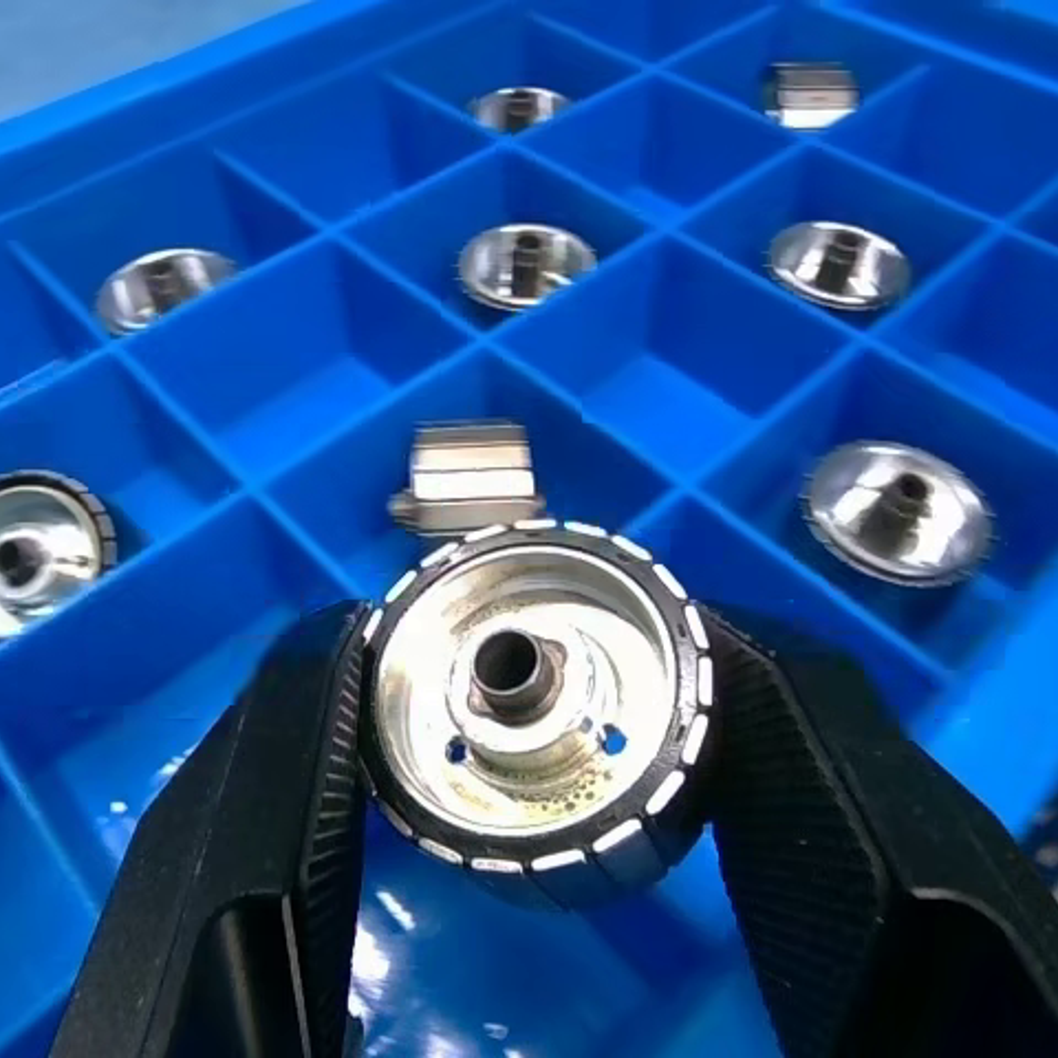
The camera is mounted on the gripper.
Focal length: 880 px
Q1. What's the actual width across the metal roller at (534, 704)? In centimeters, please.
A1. It's about 3.3 centimeters across.

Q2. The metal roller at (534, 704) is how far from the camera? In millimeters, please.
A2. Estimated at 82 millimeters.

